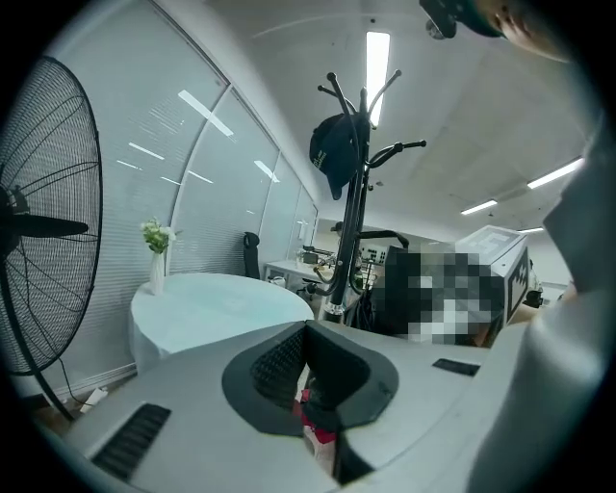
Prompt: what is distance of the dark cap near x=337, y=148 to the camera
I need it in feet.
Response: 1 foot.

Prompt: Which of the two, the spot at x=260, y=192 or the spot at x=409, y=166, is further from the camera?
Response: The spot at x=409, y=166.

Prompt: What's the camera's distance to the spot at x=325, y=138? I need it in feet.
Response: 1 foot.

Prompt: Please report the distance between the lens and the spot at x=184, y=233. I need it in feet.
Response: 3 feet.

